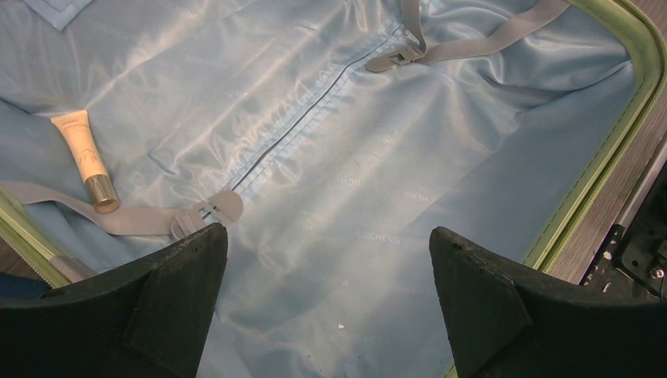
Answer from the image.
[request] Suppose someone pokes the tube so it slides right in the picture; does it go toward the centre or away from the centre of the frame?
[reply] toward the centre
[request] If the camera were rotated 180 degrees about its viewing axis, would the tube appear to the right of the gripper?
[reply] yes
